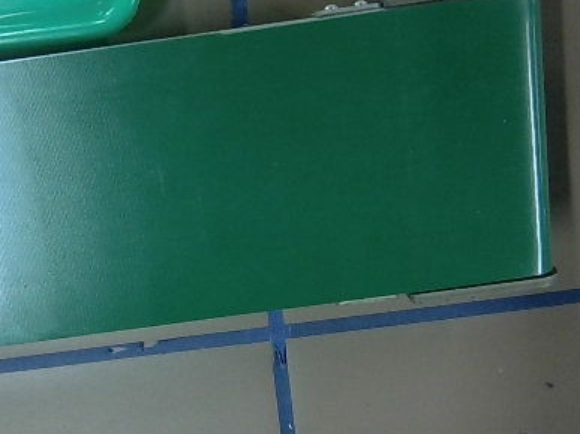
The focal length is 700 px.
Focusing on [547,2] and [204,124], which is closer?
[204,124]

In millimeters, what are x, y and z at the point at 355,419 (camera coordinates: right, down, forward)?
(44, 136, 473)

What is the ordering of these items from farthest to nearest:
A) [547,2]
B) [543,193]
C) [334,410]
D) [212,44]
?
[334,410]
[547,2]
[543,193]
[212,44]

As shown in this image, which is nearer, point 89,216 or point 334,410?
point 89,216

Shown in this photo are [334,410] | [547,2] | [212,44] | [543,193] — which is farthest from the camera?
[334,410]

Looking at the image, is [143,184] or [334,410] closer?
[143,184]

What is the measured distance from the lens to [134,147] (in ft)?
1.15

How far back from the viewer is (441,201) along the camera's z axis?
0.37 m

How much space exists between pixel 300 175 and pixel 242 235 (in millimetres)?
44

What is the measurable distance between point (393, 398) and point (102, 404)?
0.19 m

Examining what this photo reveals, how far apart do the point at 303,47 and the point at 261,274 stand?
0.391 feet

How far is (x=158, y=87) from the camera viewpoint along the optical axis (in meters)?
0.34

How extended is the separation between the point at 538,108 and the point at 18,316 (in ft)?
0.96

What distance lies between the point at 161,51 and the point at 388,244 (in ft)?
0.50

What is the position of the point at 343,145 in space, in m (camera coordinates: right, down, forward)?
(0.027, -0.036, 0.358)

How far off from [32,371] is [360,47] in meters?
0.29

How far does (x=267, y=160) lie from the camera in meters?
0.36

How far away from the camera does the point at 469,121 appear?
0.36 m

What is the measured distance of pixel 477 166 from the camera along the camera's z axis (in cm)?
36.5

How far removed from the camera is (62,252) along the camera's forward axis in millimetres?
361

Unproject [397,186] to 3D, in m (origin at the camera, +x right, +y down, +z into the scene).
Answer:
(0.055, -0.016, 0.364)

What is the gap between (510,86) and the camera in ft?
1.17

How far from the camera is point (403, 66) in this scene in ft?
1.15
